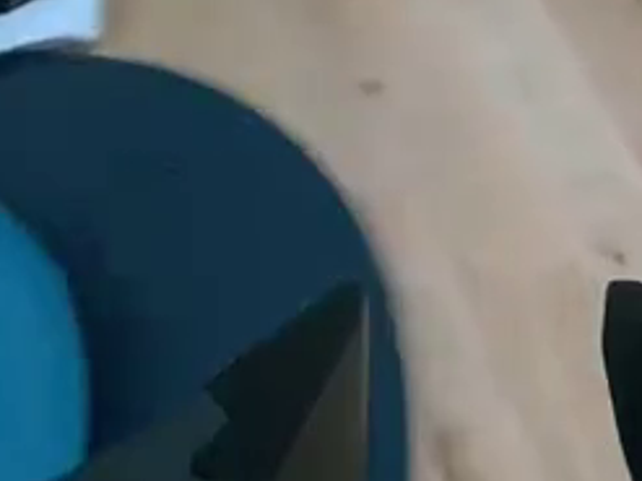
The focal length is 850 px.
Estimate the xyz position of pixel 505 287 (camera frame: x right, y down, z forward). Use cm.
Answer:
(6.9, 1.7, 30.8)

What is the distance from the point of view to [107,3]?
1.446ft

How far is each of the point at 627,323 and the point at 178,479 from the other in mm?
55

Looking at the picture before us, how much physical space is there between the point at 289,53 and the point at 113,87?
8.3 cm

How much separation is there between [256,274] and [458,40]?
0.492ft

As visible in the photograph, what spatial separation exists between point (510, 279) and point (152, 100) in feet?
0.601

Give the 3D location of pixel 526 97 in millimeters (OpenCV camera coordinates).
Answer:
(90, -63, 358)

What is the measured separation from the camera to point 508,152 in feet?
1.125

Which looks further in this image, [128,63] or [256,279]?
[128,63]

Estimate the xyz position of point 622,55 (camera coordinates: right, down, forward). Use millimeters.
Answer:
(136, -83, 363)

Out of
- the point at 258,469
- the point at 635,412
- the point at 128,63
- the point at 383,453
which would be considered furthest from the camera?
the point at 128,63

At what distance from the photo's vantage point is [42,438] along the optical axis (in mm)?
295

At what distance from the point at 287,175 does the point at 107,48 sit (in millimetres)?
133

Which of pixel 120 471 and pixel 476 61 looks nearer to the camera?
pixel 120 471

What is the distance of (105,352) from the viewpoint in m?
0.320

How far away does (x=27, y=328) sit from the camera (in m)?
0.320

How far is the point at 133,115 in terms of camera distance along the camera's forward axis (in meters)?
0.384

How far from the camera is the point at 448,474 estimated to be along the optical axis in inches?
10.81

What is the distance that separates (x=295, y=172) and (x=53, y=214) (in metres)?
0.102

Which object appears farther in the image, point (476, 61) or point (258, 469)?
point (476, 61)

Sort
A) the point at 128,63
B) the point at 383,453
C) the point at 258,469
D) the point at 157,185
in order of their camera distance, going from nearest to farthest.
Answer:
the point at 258,469 → the point at 383,453 → the point at 157,185 → the point at 128,63

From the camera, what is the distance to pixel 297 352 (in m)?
0.083

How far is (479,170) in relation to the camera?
13.40 inches
